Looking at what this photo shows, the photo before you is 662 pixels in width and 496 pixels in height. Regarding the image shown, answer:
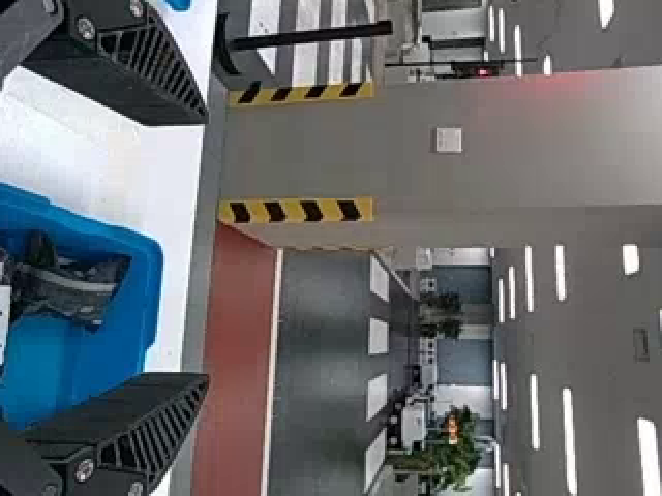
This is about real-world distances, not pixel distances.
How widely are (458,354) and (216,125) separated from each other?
34.234 ft

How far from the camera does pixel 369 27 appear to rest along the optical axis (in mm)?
2313

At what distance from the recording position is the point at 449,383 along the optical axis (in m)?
11.317

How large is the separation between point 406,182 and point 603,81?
3.369ft

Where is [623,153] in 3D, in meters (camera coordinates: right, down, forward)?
(1.299, -0.419, 1.874)

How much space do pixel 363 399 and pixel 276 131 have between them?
185.24 inches

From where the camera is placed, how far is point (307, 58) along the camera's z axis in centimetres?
376.1

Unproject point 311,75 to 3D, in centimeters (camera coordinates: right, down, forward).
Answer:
(-16.1, -148.5, 387.5)

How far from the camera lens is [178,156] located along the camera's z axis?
0.710 m

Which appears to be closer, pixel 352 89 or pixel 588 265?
pixel 352 89

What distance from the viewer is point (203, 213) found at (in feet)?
7.306

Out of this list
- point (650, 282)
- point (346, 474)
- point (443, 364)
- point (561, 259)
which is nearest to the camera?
point (650, 282)

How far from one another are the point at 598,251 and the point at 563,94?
9.919ft

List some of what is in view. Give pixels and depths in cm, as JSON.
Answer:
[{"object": "black packet", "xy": [77, 284], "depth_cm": 48.3}]

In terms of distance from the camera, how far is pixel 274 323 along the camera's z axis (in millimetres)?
3279

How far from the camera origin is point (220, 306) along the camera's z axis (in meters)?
2.558

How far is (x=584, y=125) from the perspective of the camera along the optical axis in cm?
194.7

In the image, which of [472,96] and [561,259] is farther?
[561,259]
